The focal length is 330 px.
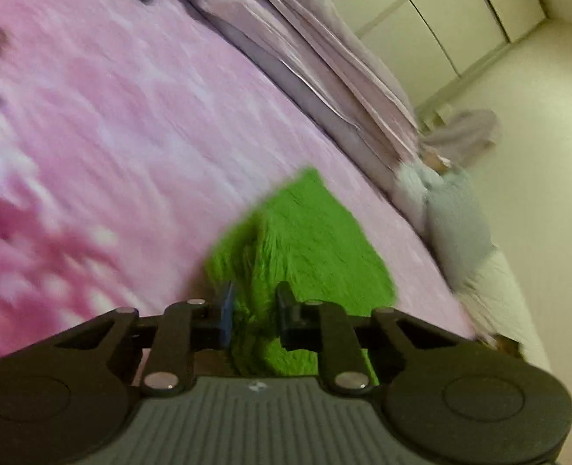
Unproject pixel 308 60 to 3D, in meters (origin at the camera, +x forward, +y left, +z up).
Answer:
(0.711, -0.061, 0.418)

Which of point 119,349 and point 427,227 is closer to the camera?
point 119,349

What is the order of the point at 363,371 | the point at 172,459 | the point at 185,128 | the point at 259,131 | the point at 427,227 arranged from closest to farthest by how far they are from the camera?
the point at 172,459 → the point at 363,371 → the point at 185,128 → the point at 259,131 → the point at 427,227

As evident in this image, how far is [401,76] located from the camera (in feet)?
7.107

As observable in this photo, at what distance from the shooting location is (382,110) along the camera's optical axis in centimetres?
80.3

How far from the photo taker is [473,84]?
2.118 m

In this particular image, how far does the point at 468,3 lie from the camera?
5.576ft

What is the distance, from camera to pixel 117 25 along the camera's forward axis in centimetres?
32.0

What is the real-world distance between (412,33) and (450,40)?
342 millimetres

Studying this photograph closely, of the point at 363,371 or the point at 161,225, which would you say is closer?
the point at 363,371

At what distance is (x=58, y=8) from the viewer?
224 mm

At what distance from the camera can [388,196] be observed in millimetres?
1029

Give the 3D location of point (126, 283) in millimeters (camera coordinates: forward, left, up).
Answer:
(166, 90, -30)

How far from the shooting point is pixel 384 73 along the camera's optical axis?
2.601 ft

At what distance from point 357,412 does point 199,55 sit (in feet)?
1.870

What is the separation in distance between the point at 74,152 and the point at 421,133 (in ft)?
7.966

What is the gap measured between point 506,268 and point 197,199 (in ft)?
4.693

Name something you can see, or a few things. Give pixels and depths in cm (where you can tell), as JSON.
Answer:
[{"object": "folded green knit sweater", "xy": [301, 249]}, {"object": "pink flowered bedspread", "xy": [91, 128], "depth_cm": 20.0}, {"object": "grey cushion", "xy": [458, 219], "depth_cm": 111.3}]
